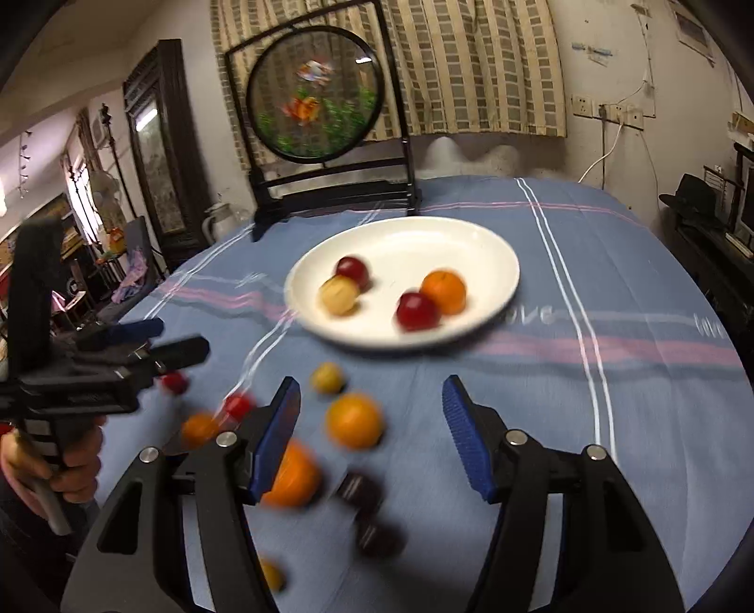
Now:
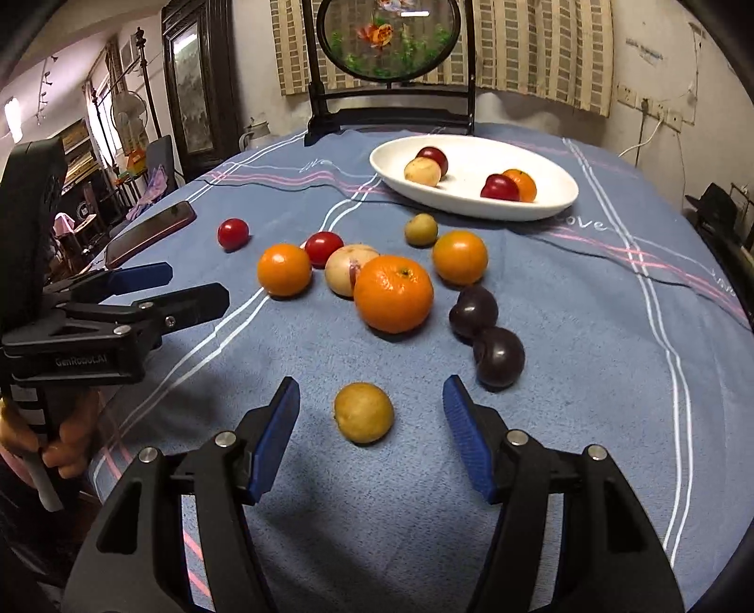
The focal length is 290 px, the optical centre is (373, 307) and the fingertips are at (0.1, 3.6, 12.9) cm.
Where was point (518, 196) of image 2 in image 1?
[438, 312]
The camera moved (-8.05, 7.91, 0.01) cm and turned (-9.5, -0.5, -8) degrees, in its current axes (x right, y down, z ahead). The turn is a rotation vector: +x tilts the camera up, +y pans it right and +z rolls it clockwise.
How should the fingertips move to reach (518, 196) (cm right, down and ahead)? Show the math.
In image 1: (438, 312)
Lens distortion: too large to triangulate
Depth by eye ≈ 23.2 cm
Right of the camera ≈ 13.5 cm
Down from the camera ≈ -10.4 cm
Offset = (right, down, depth) - fingertips = (13.5, -10.4, 23.2) - (0.1, 3.6, 12.9) = (13.4, -14.0, 10.3) cm
Between the fingers? no
